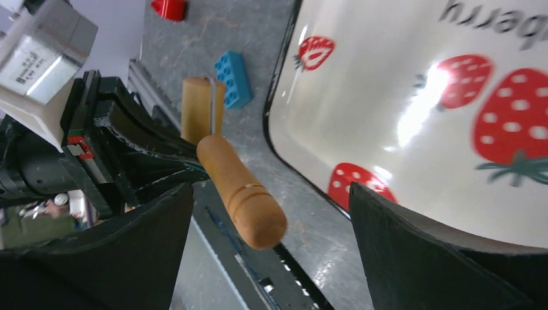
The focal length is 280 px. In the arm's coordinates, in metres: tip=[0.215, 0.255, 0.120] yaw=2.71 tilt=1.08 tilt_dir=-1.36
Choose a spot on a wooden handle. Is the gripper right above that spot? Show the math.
Wooden handle: pixel (254, 209)
Going straight down, the gripper lands at: (376, 167)
Offset right in the image ≈ -0.010 m
Offset up in the image ≈ -0.014 m
Image right, in the arm's axes = (cos(yaw), sin(yaw)) = (cos(2.71), sin(2.71)) = (-0.908, 0.418)
Image up, in the arm's axes = (-sin(yaw), cos(yaw)) = (-0.418, -0.908)
Move = offset right × image right + offset up × image up = -0.010 × (-0.908, 0.418) + (-0.014) × (-0.418, -0.908) = (0.015, 0.009) m
Target = tip + move = (0.215, 0.255) + (0.015, 0.009) = (0.230, 0.264) m
Distance to move = √(0.015² + 0.009²) = 0.017 m
Lined up (within 0.02 m)? 0.017 < 0.02, so yes
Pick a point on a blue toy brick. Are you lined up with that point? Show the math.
Blue toy brick: pixel (231, 74)
Going straight down, the gripper lands at: (376, 167)
Offset right in the image ≈ -0.181 m
Offset up in the image ≈ 0.096 m
Image right, in the arm's axes = (cos(yaw), sin(yaw)) = (cos(2.71), sin(2.71)) = (-0.908, 0.418)
Image up, in the arm's axes = (-sin(yaw), cos(yaw)) = (-0.418, -0.908)
Move = offset right × image right + offset up × image up = -0.181 × (-0.908, 0.418) + 0.096 × (-0.418, -0.908) = (0.124, -0.163) m
Target = tip + move = (0.215, 0.255) + (0.124, -0.163) = (0.339, 0.092) m
Distance to move = √(0.124² + (-0.163)²) = 0.205 m
Lined up (within 0.02 m)? 0.205 ≥ 0.02, so no
